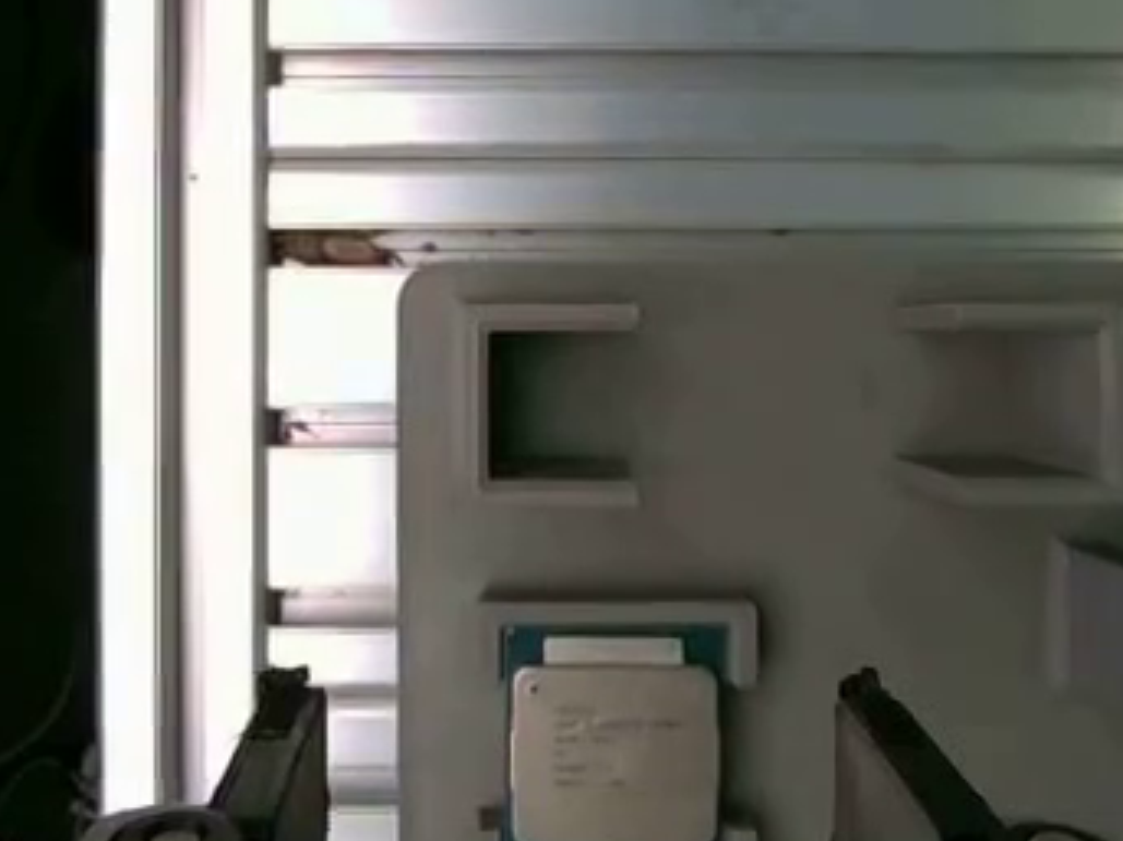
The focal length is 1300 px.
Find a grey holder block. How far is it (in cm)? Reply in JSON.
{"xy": [1023, 410], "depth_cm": 27.9}
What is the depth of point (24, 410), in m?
1.101
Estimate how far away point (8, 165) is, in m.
1.104
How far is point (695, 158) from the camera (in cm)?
29.0
